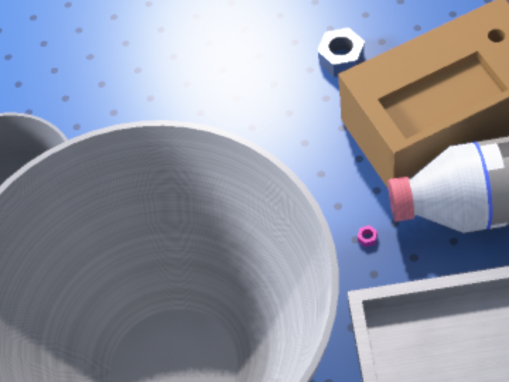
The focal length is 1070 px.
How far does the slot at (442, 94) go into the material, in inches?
0.3

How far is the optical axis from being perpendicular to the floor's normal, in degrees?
57

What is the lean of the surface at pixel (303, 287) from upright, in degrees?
28

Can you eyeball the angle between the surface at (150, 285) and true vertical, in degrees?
40

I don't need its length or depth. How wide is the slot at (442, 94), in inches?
1.6

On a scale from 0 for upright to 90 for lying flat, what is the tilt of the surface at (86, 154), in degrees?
11

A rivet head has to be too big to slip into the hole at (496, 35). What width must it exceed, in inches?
0.5

